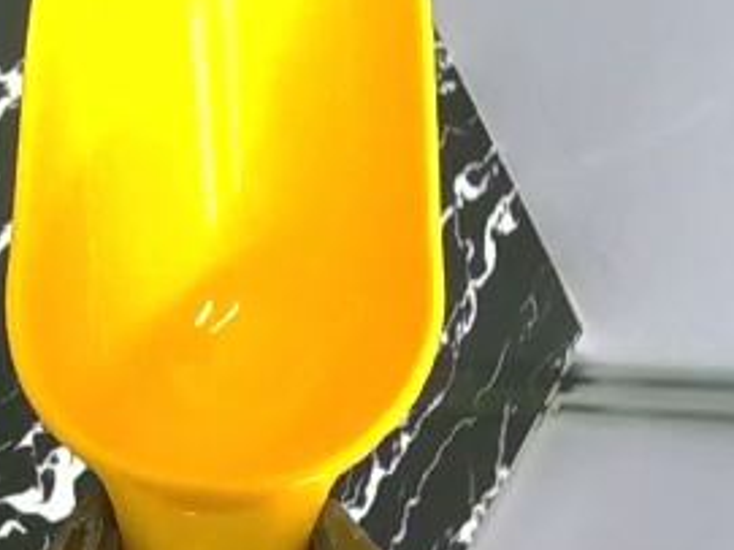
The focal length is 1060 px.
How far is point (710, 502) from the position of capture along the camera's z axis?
2.180ft

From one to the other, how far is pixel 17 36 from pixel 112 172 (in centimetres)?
33.5

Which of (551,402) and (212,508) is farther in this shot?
(551,402)

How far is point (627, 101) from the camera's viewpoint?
0.62m

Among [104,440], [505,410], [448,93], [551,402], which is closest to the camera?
[104,440]

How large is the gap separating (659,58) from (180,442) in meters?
0.52

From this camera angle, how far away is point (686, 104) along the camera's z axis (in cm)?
60.1

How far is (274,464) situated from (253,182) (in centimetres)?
3.4

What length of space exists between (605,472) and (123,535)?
25.03 inches

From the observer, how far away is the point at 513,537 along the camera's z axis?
695mm

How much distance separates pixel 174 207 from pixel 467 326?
543mm

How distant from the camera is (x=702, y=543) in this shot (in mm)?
644

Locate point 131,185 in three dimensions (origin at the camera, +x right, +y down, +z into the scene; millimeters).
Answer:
(-27, -10, 123)

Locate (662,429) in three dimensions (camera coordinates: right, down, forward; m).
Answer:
(0.194, 0.104, 0.727)

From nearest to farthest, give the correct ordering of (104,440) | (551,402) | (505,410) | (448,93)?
(104,440) → (448,93) → (505,410) → (551,402)

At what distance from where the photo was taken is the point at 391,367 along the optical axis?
118 mm

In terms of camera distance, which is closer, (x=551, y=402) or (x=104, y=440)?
(x=104, y=440)

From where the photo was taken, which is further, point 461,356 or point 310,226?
point 461,356

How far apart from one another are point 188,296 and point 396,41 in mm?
39

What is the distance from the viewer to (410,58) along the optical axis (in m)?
0.13

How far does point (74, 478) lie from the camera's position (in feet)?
1.43

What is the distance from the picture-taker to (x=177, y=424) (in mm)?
115

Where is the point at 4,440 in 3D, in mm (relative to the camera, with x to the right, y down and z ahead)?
(-147, 66, 412)
